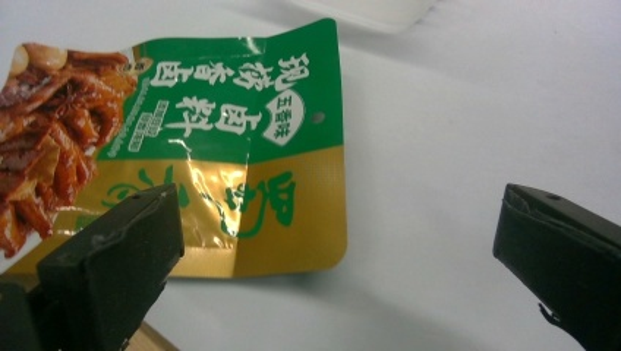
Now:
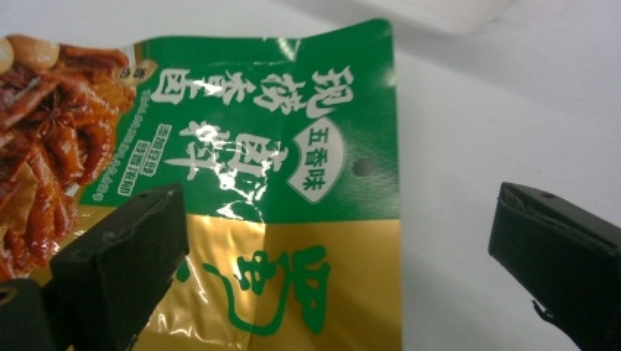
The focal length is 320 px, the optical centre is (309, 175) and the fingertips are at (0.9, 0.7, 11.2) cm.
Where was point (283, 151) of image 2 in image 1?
[258, 115]
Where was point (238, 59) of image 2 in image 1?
[218, 53]
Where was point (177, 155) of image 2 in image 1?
[175, 121]
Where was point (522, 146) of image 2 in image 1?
[439, 106]
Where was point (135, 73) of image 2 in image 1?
[136, 66]
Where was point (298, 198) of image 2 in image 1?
[270, 144]
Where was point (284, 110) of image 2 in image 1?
[258, 87]
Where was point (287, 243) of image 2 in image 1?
[264, 174]
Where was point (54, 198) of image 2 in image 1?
[76, 157]
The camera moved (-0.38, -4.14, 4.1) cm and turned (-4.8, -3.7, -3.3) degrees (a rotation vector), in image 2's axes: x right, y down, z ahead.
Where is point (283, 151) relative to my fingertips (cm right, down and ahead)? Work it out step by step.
Match in image 1: (258, 115)
Lens distortion: small
Without the rotation = (258, 115) rotated by (4.8, 3.7, 3.3) degrees = (283, 85)
Parallax in y = 85 - 151 = -66 px
Pixels from centre = 85 - 175 = -90 px
Depth = (focal length · move down - pixels from centre · move ahead) / parallax = (320 · (-4.14) - (-90) · 4.1) / (-66) = (-1324.8 - (-369)) / (-66) = -955.8 / (-66) = 14.5 cm
Right of the camera = (x - centre x) · depth / focal length = (283 - 309) · 14.5 / 320 = -1.2 cm
Down from the camera = (y - centre y) · depth / focal length = (151 - 175) · 14.5 / 320 = -1.1 cm
Offset = (right, down, depth) - fingertips = (-1.2, -1.1, 14.5) - (0.9, 0.7, 11.2) = (-2.1, -1.8, 3.3) cm
Would the fingertips close on that exact spot? no
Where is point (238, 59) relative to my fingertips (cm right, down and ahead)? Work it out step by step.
Match in image 1: (218, 53)
Lens distortion: small
Without the rotation = (218, 53) rotated by (4.8, 3.7, 3.3) degrees = (245, 19)
Parallax in y = 19 - 59 = -40 px
Pixels from centre = 19 - 175 = -156 px
Depth = (focal length · move down - pixels from centre · move ahead) / parallax = (320 · (-4.14) - (-156) · 4.1) / (-40) = (-1324.8 - (-639.6)) / (-40) = -685.2 / (-40) = 17.1 cm
Right of the camera = (x - centre x) · depth / focal length = (238 - 309) · 17.1 / 320 = -3.8 cm
Down from the camera = (y - centre y) · depth / focal length = (59 - 175) · 17.1 / 320 = -6.2 cm
Offset = (right, down, depth) - fingertips = (-3.8, -6.2, 17.1) - (0.9, 0.7, 11.2) = (-4.7, -6.9, 5.9) cm
Would the fingertips close on that exact spot? no
